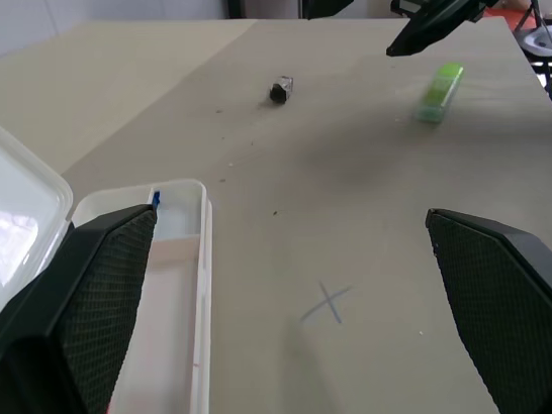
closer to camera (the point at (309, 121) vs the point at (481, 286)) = The point at (481, 286)
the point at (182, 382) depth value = 17 centimetres
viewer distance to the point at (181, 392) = 17 centimetres
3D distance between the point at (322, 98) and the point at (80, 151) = 23 centimetres
